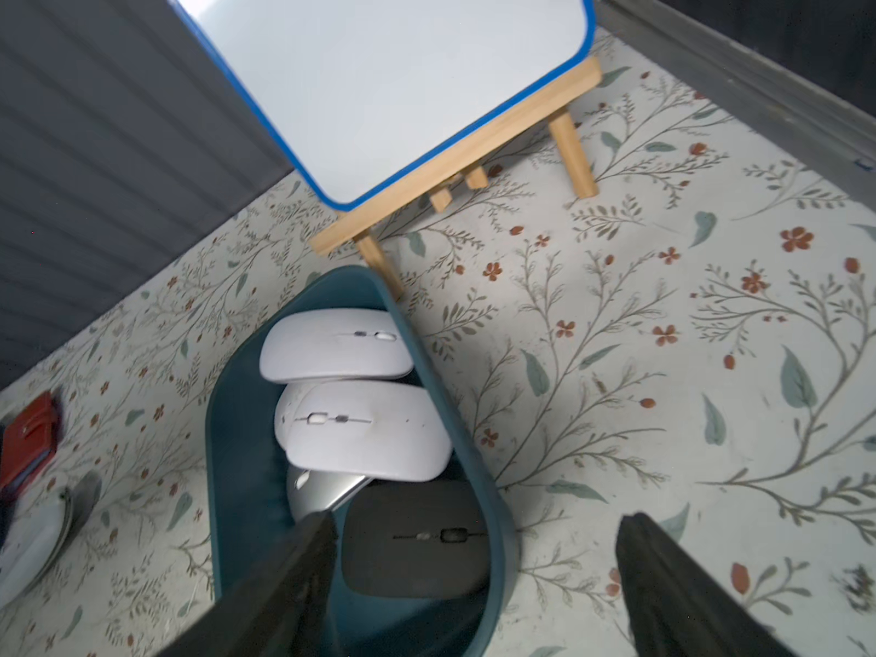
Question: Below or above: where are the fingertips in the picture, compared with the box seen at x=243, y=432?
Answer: below

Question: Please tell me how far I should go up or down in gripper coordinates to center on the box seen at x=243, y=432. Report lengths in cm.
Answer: down: 11.1

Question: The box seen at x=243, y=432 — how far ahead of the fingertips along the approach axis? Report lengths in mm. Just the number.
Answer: 156

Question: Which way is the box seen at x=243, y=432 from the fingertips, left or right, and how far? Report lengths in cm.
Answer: left: 18.5

